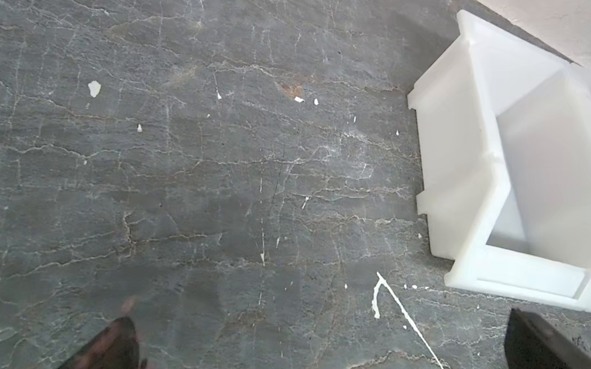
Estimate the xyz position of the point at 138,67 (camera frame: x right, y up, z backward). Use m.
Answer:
(-0.099, 0.071, -0.242)

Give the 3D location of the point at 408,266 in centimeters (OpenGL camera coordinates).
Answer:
(7.7, -5.0, -25.8)

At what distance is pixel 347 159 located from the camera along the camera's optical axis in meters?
0.273

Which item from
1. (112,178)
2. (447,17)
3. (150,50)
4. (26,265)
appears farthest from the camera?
(447,17)

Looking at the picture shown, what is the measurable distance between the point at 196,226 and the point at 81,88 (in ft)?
0.330

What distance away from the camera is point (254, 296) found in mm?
216

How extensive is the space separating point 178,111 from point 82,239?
0.278 feet

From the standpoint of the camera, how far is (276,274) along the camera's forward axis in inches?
8.84

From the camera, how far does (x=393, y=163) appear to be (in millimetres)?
286

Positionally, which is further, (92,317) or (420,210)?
(420,210)

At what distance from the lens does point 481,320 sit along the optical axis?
262mm

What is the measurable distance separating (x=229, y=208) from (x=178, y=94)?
0.077m

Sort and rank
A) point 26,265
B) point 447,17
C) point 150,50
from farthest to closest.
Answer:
point 447,17 → point 150,50 → point 26,265

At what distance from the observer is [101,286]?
0.194m

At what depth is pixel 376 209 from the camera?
0.265 meters

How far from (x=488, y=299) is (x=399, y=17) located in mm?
258

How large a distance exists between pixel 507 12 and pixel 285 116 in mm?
415

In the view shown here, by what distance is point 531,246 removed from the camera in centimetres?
29.8

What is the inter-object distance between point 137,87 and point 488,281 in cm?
24.4

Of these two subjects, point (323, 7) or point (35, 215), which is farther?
point (323, 7)

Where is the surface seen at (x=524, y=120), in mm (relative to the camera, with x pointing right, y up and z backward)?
(208, 54, -321)

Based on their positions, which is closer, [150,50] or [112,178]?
[112,178]

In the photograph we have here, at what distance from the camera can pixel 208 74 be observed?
0.258 metres
